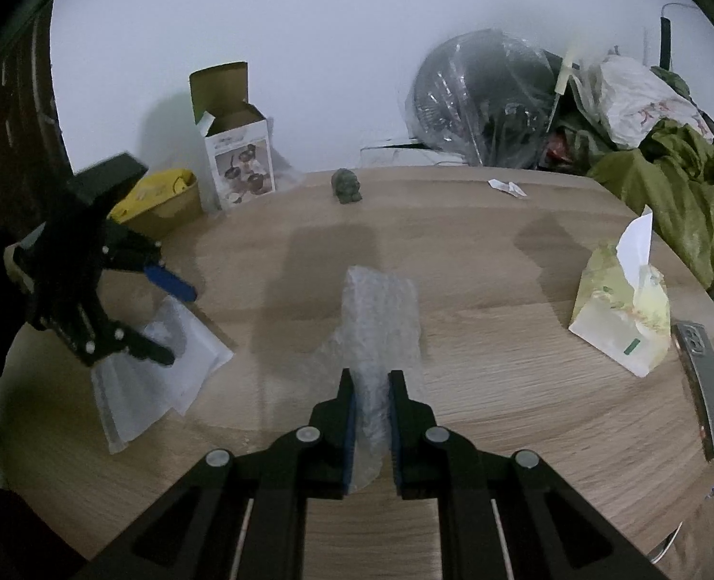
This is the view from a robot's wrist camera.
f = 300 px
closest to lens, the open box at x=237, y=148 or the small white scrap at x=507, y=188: the open box
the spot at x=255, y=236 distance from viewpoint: 14 in
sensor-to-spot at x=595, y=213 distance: 14 in
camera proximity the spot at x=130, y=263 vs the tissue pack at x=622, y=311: the tissue pack at x=622, y=311
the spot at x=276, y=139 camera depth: 25 in
